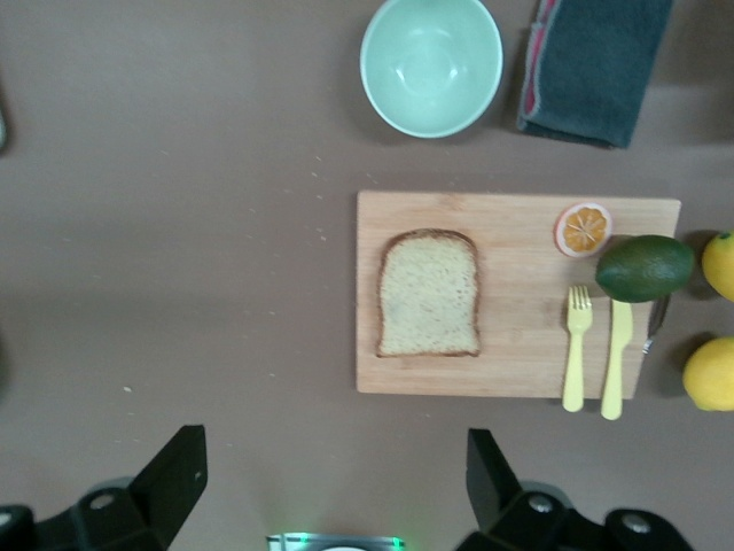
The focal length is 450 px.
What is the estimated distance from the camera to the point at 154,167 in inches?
18.32

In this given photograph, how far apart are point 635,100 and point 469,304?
0.25m

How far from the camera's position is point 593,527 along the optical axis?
0.10 m

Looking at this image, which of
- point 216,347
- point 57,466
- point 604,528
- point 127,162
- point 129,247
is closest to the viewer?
point 604,528

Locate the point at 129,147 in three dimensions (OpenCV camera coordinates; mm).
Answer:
(-251, -136, 460)

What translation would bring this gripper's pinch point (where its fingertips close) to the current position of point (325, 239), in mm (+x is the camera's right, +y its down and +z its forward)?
(-38, -101, 322)

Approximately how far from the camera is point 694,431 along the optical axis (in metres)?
0.55

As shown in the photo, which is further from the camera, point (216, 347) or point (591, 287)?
point (216, 347)

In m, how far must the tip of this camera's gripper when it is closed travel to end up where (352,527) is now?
0.54

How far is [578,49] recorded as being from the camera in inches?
15.70

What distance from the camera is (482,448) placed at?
132 millimetres

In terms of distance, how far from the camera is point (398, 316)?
1.583 feet

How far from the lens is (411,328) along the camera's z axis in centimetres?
48.6

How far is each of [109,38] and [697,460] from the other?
830 millimetres

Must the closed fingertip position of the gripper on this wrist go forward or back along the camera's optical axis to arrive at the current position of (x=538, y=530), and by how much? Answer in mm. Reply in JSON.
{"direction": "back", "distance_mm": 69}

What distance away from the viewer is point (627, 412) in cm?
54.3

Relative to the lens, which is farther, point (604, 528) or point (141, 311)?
point (141, 311)

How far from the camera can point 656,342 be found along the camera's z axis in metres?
0.51

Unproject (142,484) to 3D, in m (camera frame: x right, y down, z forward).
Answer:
(-0.059, 0.054, 0.114)

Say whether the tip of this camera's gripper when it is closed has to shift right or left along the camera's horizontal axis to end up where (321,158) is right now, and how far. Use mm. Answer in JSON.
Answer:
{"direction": "left", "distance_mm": 39}

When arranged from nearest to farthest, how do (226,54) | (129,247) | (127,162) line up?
(226,54) < (127,162) < (129,247)

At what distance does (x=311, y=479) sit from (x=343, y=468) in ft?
0.16

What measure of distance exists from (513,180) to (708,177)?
198mm

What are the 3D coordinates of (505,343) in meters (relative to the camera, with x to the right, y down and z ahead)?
(0.154, 0.076, 0.505)

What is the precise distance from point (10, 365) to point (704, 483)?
902mm

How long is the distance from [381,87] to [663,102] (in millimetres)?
277
